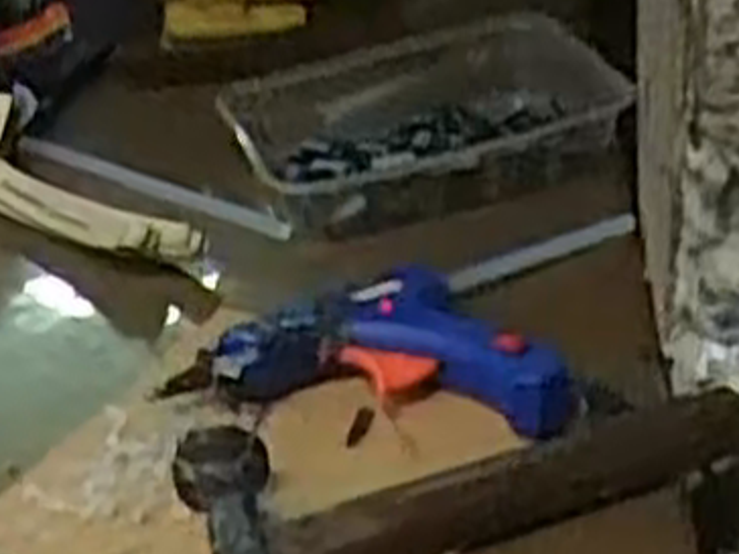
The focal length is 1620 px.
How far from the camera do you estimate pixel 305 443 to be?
23.26 inches

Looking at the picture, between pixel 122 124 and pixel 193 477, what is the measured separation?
0.410 m

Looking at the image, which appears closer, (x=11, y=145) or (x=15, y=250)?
(x=15, y=250)

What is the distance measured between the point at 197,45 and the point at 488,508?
0.443m

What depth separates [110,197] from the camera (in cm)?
78.1

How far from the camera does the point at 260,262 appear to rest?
2.462 feet

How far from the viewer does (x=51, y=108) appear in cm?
90.6

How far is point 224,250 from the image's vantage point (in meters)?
0.746

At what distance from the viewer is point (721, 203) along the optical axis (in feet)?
1.770

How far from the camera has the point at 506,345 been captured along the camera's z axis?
0.585m

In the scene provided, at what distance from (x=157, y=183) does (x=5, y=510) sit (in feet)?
0.845

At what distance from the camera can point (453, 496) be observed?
53.0 cm

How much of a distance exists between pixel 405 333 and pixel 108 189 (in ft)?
0.774

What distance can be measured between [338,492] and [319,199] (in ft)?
0.598

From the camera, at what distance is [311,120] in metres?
0.833

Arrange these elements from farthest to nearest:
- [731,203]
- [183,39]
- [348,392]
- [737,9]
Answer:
1. [183,39]
2. [348,392]
3. [731,203]
4. [737,9]

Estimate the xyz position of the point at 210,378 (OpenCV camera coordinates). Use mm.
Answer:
(-59, 38, 598)

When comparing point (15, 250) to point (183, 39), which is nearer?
point (15, 250)

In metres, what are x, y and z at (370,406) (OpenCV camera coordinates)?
(0.000, 0.048, 0.602)

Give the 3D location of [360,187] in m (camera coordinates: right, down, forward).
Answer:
(-0.004, -0.040, 0.727)

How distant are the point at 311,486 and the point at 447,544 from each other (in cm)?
6.4

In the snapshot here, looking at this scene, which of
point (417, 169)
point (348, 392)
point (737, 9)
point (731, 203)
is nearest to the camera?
point (737, 9)

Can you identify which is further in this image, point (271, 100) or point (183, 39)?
point (183, 39)
